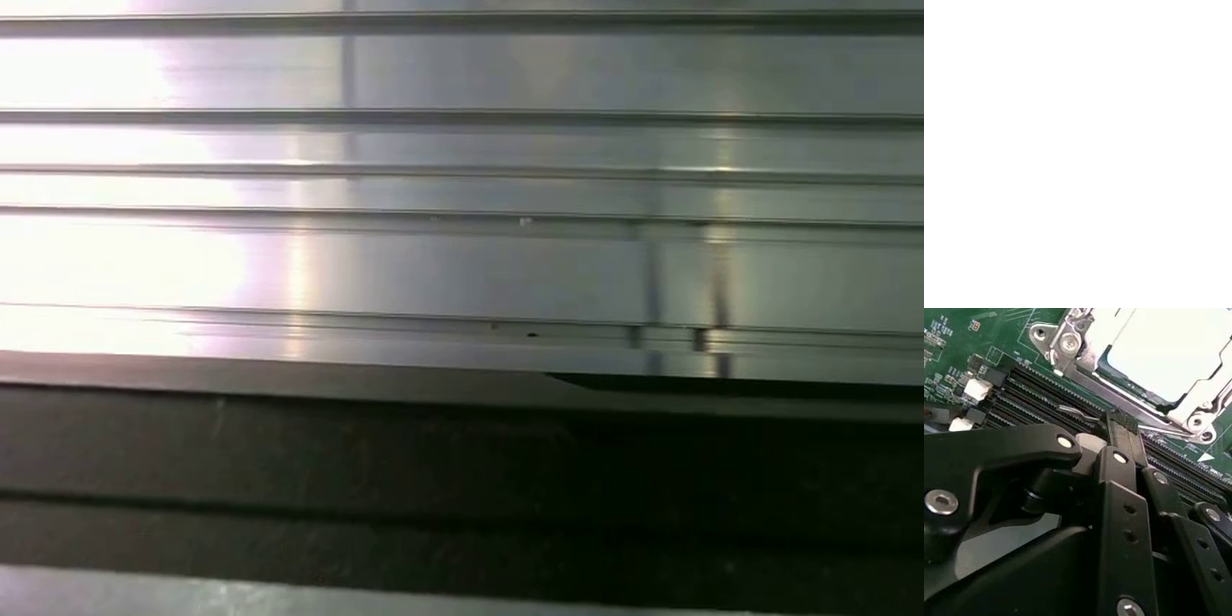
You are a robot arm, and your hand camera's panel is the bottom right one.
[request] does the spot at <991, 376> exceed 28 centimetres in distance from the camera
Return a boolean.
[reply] false
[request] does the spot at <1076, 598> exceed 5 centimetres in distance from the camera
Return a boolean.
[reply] true
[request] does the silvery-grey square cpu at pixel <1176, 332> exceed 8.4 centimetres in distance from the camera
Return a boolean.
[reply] true
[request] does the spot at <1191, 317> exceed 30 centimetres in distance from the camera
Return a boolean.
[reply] false
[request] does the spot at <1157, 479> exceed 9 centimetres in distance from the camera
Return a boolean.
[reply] true
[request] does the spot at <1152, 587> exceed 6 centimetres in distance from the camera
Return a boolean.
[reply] true
